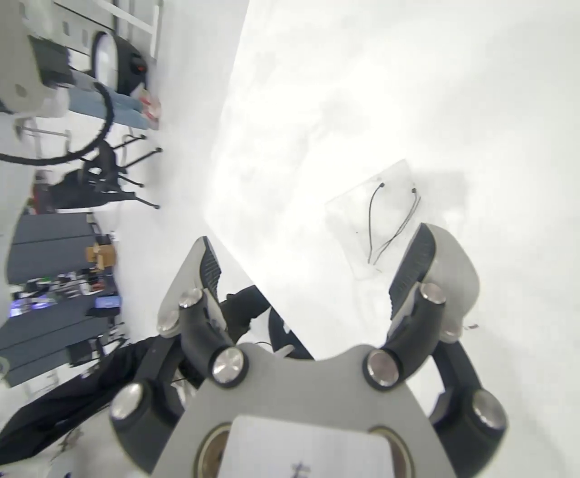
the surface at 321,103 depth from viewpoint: 0.26m
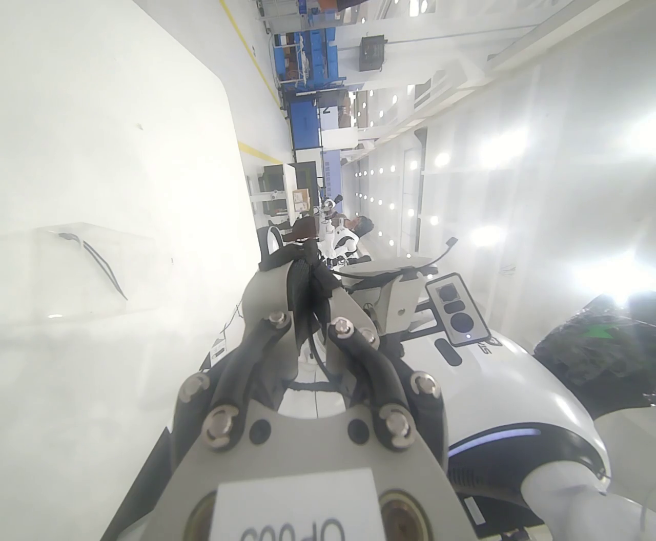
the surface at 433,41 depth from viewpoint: 3.95m
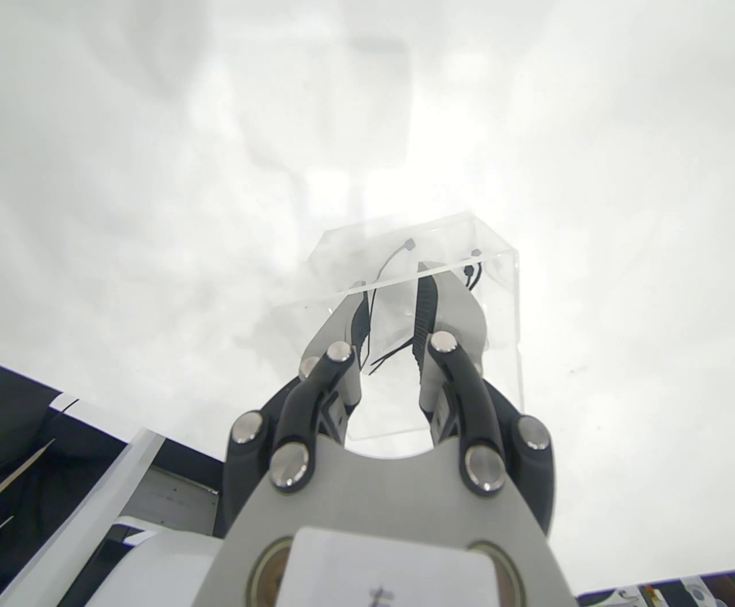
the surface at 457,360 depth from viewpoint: 0.08m
